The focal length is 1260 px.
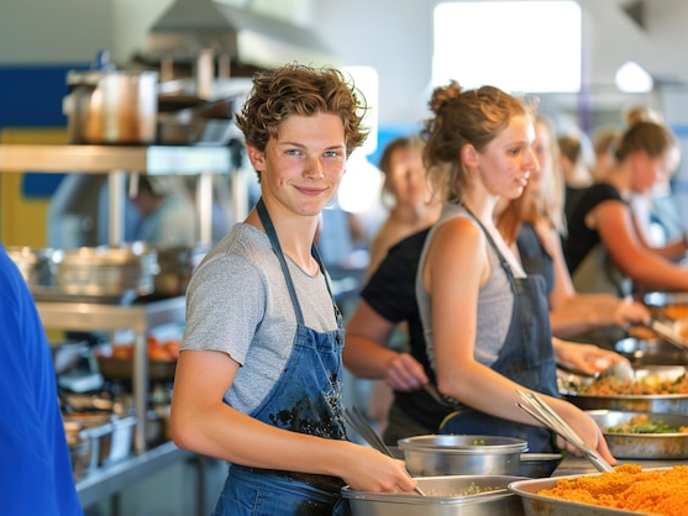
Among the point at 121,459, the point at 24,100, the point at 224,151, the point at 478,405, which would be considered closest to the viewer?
the point at 478,405

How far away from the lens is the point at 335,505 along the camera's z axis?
199cm

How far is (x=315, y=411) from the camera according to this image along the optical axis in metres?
2.00

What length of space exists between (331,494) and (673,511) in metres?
0.57

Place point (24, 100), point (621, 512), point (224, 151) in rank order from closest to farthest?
point (621, 512), point (224, 151), point (24, 100)

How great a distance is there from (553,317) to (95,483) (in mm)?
1483

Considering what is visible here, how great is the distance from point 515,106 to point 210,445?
1.21 meters

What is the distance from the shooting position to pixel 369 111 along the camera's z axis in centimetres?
227

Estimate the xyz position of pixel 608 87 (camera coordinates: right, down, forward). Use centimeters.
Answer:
(234, -151, 1108)

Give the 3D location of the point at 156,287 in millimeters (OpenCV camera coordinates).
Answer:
(-680, 105, 4553)

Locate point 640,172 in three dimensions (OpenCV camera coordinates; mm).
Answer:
(1318, -382, 5571)

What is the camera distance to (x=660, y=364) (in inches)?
133

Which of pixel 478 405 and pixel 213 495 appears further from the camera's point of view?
pixel 213 495

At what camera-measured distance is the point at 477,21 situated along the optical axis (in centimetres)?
1197

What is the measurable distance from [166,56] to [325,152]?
5.51 m

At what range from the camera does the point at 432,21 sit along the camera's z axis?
471 inches

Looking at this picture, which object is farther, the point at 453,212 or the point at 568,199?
the point at 568,199

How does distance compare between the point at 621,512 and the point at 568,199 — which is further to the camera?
the point at 568,199

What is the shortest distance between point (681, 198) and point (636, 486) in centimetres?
985

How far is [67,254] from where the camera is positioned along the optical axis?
4508mm

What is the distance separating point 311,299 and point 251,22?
19.8 ft

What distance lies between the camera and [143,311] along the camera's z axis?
4.16 m

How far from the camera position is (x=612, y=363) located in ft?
9.71
